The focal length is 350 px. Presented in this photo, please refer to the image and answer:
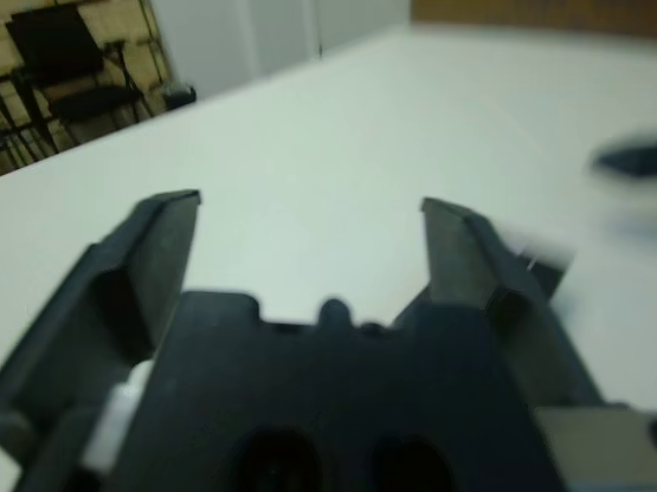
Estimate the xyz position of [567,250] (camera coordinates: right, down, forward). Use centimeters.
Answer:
(17.2, 0.3, 26.2)

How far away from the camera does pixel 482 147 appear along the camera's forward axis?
396mm

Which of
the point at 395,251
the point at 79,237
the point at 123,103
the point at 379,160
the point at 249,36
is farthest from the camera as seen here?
the point at 249,36

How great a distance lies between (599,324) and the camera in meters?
0.21

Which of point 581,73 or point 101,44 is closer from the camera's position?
point 581,73

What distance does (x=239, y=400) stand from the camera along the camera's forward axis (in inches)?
1.74

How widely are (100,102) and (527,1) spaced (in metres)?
2.27

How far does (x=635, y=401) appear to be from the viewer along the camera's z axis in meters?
0.18

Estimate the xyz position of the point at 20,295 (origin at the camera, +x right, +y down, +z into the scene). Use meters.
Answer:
(-0.243, 0.039, 0.262)

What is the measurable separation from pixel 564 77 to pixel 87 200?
2.336ft

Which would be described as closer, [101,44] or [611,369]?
[611,369]

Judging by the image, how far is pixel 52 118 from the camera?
1931mm

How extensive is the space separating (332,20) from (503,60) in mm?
2546

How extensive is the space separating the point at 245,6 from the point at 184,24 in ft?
1.59

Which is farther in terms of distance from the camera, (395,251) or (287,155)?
(287,155)

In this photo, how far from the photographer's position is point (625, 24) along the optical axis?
1.40 meters

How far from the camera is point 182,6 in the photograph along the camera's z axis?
225.1cm

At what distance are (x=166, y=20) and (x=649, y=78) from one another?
2640 millimetres

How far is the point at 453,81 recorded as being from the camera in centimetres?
59.6

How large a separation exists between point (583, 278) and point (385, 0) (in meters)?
2.72

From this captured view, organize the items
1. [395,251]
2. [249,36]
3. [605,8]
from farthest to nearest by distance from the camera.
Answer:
[249,36]
[605,8]
[395,251]

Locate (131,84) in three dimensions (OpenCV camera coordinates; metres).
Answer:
(-1.364, -1.123, 2.309)

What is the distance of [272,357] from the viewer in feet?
0.16
